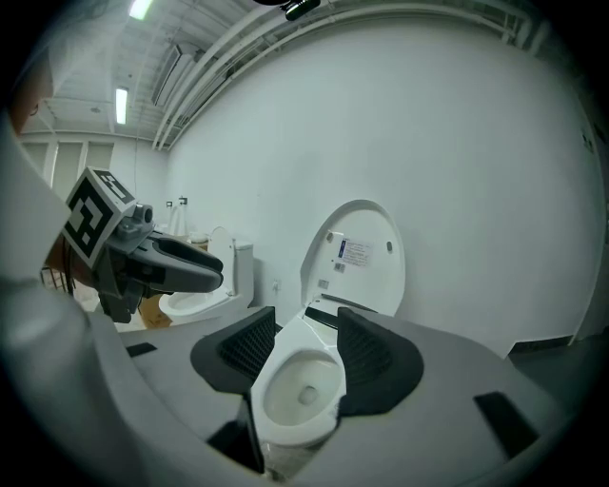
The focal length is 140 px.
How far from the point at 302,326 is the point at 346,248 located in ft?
1.316

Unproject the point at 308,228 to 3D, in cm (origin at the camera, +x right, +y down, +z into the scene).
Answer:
(2.0, -5.6, 82.3)

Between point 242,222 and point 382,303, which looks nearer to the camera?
point 382,303

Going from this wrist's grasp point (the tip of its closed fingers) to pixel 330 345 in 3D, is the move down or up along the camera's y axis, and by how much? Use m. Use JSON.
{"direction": "down", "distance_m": 0.359}

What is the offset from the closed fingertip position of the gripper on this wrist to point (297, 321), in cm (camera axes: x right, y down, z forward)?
(-2.8, 31.8, 48.4)

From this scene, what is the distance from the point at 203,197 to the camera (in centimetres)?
151.4

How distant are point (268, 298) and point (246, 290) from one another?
18.0cm

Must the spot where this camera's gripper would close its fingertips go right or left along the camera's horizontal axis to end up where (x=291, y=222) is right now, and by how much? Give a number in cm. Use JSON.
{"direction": "left", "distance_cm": 7.7}

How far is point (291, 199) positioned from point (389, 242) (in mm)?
598

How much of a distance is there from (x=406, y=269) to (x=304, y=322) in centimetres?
53.5

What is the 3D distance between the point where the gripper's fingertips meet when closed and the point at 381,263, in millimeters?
565

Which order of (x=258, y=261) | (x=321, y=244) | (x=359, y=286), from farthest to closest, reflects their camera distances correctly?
(x=258, y=261)
(x=321, y=244)
(x=359, y=286)

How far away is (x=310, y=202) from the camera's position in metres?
0.803

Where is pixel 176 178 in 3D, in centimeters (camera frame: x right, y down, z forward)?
(-259.6, -121.2, 219.2)

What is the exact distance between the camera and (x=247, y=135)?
105.6 cm

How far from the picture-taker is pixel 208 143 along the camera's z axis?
4.758 ft

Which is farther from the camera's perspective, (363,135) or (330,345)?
(363,135)

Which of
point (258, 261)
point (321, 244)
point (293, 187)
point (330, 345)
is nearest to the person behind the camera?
point (330, 345)

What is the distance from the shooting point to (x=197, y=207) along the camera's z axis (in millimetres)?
1617

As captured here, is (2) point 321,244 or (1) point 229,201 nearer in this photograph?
(2) point 321,244

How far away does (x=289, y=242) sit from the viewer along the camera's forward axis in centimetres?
89.6

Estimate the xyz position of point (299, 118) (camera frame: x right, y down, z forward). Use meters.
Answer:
(-0.040, -0.805, 0.798)

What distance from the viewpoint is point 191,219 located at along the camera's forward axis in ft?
5.729

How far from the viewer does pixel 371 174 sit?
631 millimetres

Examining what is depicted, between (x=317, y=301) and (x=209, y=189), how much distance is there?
162.0cm

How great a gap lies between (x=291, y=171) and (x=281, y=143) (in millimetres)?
254

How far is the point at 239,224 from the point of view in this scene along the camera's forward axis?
115.0 centimetres
